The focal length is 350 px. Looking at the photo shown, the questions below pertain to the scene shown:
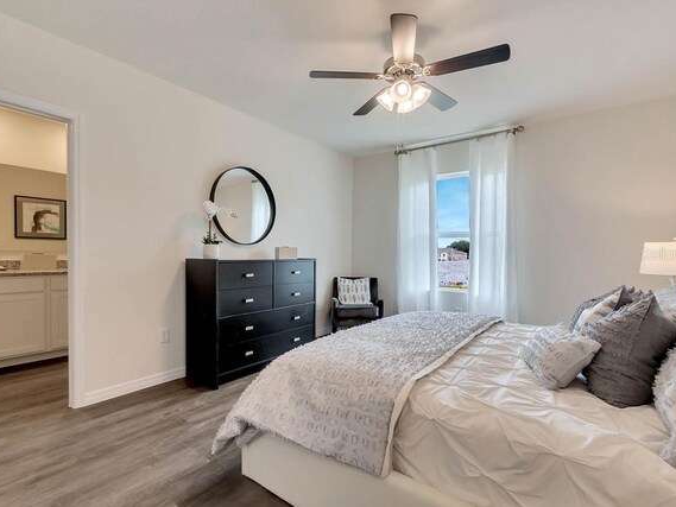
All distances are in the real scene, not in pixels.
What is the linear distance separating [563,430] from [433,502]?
49 cm

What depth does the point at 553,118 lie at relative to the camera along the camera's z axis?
3.61m

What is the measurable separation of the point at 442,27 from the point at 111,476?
122 inches

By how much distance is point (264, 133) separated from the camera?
3721 millimetres

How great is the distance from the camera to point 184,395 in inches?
104

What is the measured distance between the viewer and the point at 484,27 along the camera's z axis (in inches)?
85.4

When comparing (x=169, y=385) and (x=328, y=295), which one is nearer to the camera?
(x=169, y=385)

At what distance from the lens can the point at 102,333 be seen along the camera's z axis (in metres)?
2.52

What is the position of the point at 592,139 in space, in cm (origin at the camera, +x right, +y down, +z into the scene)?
(247, -111, 346)

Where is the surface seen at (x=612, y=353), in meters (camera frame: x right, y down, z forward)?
(0.99, 0.36, 1.28)

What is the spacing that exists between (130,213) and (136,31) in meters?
1.25

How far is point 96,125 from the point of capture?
2466 millimetres

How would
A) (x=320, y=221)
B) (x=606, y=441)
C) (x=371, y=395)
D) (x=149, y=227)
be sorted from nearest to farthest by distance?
(x=606, y=441) → (x=371, y=395) → (x=149, y=227) → (x=320, y=221)

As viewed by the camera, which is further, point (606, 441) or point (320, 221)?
point (320, 221)

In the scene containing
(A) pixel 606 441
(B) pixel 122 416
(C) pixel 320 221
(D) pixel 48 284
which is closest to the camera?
(A) pixel 606 441

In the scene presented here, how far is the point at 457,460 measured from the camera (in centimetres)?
115

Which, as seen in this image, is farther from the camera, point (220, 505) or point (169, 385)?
point (169, 385)

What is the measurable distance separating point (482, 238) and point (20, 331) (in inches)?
186

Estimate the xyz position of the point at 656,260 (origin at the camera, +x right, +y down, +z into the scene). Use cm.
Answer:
(234, 5, 264)

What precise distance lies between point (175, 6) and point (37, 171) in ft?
10.1

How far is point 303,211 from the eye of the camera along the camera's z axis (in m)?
4.25

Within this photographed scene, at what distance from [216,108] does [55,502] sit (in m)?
3.02

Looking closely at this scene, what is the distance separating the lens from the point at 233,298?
289cm
